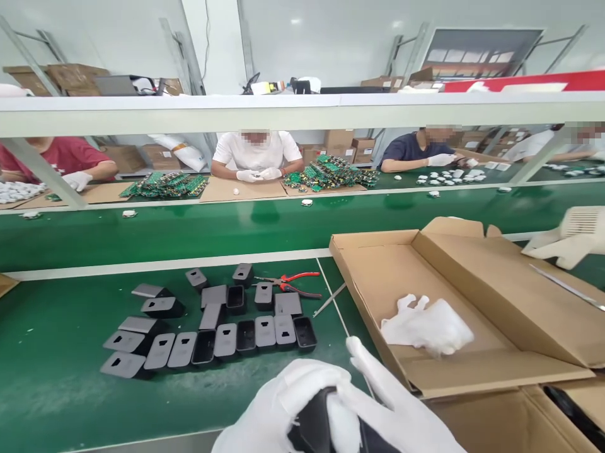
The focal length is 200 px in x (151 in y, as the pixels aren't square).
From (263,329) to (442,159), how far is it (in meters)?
1.392

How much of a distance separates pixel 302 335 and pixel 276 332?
0.076 metres

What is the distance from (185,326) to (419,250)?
2.007 feet

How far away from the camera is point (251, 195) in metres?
0.893

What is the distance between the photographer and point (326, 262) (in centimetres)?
55.0

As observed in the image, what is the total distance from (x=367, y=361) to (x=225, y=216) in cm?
108.2

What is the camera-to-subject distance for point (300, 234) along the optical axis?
4.861 feet

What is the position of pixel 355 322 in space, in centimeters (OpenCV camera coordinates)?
(10.5, 25.6, 41.0)

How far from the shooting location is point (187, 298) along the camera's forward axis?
1.394 ft

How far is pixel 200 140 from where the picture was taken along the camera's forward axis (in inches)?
105.73

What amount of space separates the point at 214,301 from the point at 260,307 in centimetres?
9.2

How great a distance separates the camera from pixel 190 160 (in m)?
2.767

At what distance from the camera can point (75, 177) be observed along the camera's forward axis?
0.794 metres

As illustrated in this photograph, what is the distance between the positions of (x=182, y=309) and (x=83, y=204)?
2.678 ft

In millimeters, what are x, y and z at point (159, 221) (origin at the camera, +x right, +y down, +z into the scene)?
(-697, -31, 913)

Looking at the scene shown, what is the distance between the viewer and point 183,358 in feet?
0.928

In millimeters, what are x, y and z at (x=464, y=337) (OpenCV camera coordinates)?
(261, 239, 349)

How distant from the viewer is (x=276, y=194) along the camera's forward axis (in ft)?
2.969
